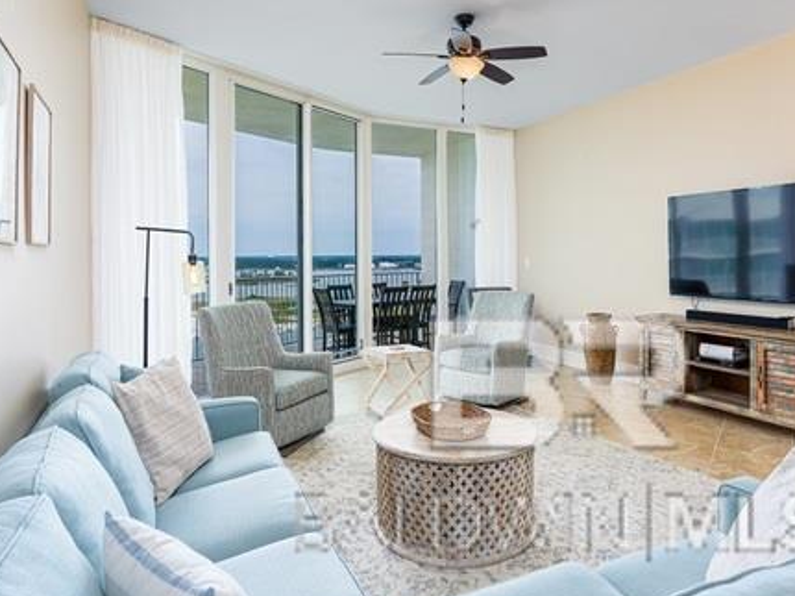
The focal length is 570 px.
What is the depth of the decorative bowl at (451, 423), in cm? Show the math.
Edge pixels: (411, 417), (490, 420)
Physical size ≈ 34.4 cm
Size in the image = √((490 - 411)² + (420 - 417)²) = 79 px
Depth = focal length · physical size / size in the image = 570 · 34.4 / 79 = 248.2 cm
